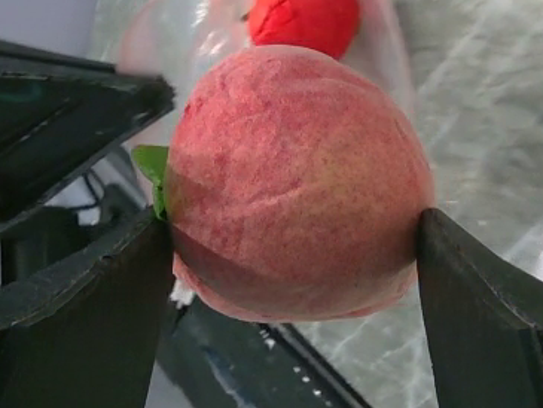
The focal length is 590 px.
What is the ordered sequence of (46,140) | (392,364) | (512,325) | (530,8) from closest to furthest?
(512,325)
(46,140)
(530,8)
(392,364)

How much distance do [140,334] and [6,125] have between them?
0.127 metres

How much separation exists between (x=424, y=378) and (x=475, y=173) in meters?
0.128

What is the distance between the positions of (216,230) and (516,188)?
223 mm

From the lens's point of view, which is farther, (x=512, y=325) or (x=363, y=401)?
(x=363, y=401)

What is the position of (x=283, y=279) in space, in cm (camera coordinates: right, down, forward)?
(0.3, 1.6, 13.0)

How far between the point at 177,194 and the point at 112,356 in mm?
39

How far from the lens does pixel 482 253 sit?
0.348ft

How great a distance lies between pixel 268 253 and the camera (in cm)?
12.7

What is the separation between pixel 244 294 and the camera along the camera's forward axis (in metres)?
0.136

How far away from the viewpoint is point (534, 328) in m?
0.072

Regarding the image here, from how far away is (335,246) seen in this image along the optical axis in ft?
0.415

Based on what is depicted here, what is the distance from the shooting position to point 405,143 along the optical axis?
134mm

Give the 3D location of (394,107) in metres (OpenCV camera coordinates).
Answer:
(0.030, -0.023, 0.140)

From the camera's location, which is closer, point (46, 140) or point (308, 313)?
point (308, 313)

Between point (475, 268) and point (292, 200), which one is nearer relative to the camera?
point (475, 268)

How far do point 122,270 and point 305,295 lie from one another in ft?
0.138

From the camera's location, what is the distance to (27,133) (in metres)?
0.220

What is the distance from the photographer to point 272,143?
12.6 centimetres

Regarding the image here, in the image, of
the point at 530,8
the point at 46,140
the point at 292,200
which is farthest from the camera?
the point at 530,8

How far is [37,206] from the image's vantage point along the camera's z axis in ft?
0.754

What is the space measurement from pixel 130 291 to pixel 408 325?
10.85 inches

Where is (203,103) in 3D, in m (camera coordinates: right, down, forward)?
(-0.016, -0.023, 0.135)
